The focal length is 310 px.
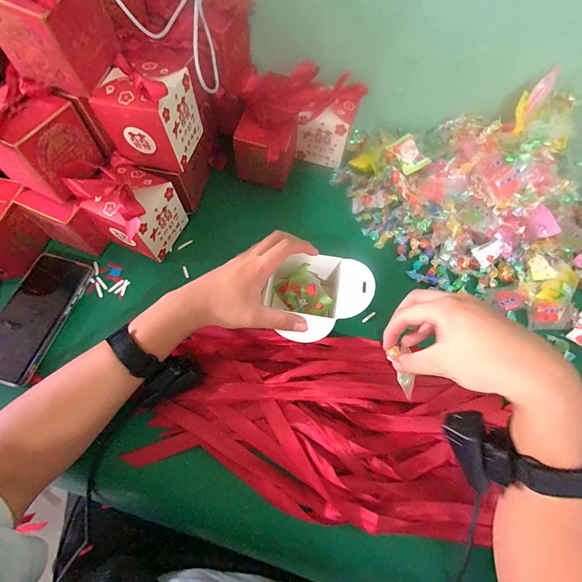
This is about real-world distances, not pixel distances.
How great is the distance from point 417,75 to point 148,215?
1.418 ft

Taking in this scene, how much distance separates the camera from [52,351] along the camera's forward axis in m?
0.393

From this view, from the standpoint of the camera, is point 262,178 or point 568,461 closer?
point 568,461

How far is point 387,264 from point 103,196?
39.5 cm

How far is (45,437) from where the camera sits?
298 millimetres

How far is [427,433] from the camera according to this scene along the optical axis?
0.354 m

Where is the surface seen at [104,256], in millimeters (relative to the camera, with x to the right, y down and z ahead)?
(-270, -50, 445)

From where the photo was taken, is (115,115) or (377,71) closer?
(115,115)

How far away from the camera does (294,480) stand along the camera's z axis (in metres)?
0.344

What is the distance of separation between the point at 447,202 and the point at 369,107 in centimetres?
21.6

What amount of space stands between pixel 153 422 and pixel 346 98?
1.735ft

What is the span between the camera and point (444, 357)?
0.270 metres

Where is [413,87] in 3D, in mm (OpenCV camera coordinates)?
(188, -311, 470)

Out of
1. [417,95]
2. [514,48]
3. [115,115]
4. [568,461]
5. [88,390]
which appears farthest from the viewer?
[417,95]

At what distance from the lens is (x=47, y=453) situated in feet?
1.003

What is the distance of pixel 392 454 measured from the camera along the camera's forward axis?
346 millimetres

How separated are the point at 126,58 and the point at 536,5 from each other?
1.622 feet

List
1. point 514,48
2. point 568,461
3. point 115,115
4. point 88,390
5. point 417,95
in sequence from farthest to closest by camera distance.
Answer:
point 417,95 → point 514,48 → point 115,115 → point 88,390 → point 568,461

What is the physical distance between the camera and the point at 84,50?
0.313m

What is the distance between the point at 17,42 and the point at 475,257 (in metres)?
0.588

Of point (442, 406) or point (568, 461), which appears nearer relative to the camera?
point (568, 461)

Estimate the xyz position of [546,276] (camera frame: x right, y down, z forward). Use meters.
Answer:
(0.362, -0.020, 0.436)

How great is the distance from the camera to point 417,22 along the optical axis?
0.404 metres
